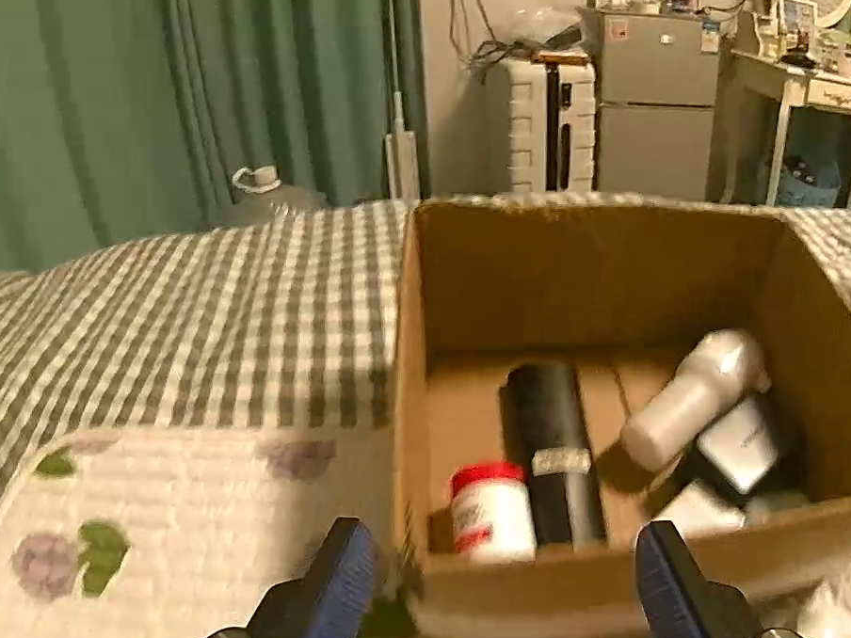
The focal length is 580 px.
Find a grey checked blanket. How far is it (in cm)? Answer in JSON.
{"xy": [148, 325], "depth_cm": 37.4}
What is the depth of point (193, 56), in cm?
163.5
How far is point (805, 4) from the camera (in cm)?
160.8
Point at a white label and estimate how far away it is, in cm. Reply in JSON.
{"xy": [746, 452], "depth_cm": 27.7}
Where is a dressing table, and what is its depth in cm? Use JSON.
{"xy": [835, 99], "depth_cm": 154.4}
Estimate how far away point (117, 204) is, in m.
1.336
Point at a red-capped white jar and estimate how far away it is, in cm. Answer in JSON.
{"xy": [491, 513], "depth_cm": 25.2}
